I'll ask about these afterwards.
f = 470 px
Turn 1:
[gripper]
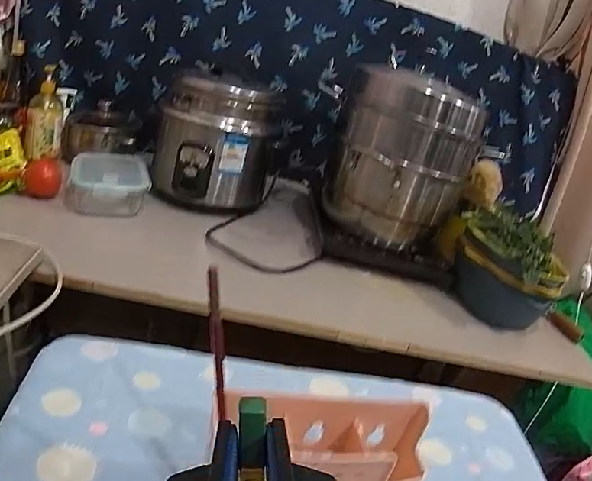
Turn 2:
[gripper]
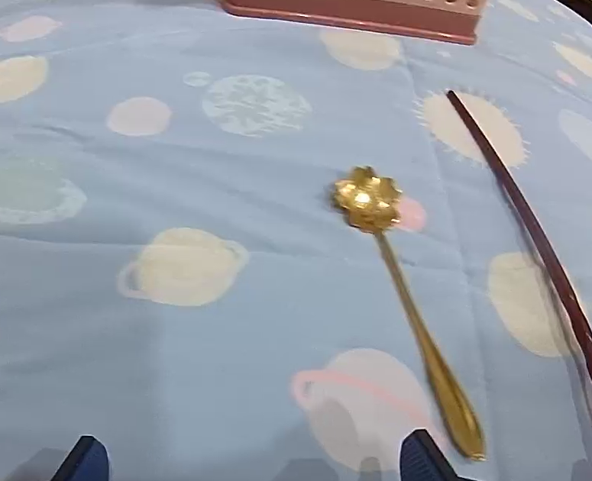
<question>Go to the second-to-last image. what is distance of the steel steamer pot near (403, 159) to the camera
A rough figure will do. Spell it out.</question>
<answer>Eighty-one centimetres.</answer>
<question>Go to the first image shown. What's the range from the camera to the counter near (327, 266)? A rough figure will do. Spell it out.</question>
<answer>Eighty-six centimetres.</answer>
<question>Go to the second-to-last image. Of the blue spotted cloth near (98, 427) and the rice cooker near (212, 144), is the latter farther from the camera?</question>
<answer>Yes.</answer>
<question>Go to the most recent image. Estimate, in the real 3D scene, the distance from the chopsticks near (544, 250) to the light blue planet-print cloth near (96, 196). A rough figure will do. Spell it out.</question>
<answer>Twenty centimetres.</answer>
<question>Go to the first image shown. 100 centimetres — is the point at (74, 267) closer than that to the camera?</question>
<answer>Yes.</answer>
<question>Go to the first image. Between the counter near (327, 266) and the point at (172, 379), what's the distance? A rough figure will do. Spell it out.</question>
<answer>Forty centimetres.</answer>
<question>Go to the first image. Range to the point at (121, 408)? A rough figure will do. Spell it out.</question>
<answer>Forty-seven centimetres.</answer>
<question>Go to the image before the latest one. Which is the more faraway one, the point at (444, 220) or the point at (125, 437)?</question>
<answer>The point at (444, 220).</answer>
